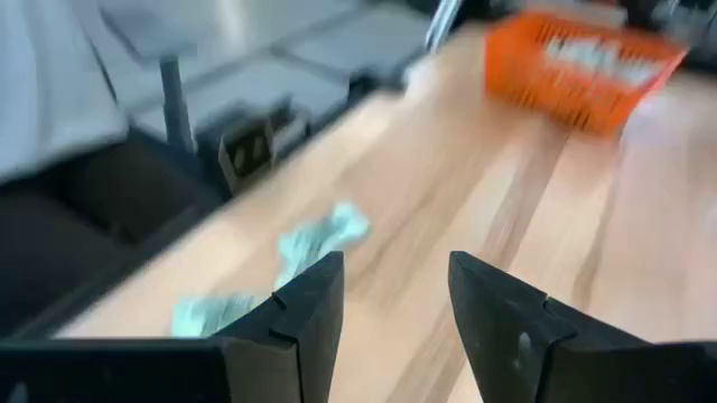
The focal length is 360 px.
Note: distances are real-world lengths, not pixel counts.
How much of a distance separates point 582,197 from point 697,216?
8.0 centimetres

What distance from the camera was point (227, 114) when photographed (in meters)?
0.253

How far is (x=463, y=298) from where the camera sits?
0.307 feet

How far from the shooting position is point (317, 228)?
0.793ft

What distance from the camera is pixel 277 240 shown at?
9.43 inches

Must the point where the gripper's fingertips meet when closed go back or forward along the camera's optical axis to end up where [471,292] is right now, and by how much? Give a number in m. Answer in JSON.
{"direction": "back", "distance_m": 0.021}

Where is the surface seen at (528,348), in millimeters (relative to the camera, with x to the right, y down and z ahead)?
(30, 26, 65)

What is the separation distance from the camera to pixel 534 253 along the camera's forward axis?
0.236 meters

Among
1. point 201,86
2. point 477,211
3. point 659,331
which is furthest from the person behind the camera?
point 201,86

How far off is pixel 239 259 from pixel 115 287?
7.1cm

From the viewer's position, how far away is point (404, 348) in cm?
19.1

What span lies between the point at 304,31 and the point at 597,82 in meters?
2.610

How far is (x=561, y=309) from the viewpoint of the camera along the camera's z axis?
0.225 feet

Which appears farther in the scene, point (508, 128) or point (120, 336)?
point (508, 128)

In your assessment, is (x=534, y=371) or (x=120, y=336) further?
(x=120, y=336)

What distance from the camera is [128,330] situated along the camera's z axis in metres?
0.194

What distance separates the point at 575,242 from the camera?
9.56 inches

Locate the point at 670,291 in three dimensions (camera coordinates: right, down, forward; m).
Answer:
(0.188, 0.053, 0.218)

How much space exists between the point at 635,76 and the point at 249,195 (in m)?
0.344

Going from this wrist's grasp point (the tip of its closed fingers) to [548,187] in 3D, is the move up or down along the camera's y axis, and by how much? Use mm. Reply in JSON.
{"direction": "up", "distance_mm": 31}

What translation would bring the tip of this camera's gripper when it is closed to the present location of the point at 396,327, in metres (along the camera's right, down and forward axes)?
(0.009, 0.050, 0.090)

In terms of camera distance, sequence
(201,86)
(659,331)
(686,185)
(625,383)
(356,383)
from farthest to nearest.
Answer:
(201,86) > (686,185) > (659,331) > (356,383) > (625,383)

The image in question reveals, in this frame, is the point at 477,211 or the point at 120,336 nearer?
the point at 120,336

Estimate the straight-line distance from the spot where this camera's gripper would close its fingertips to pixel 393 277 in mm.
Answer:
116

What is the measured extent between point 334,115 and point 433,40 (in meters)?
0.208

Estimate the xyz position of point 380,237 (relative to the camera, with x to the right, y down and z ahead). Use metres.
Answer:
(0.013, 0.023, 0.243)

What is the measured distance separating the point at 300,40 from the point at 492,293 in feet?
8.711
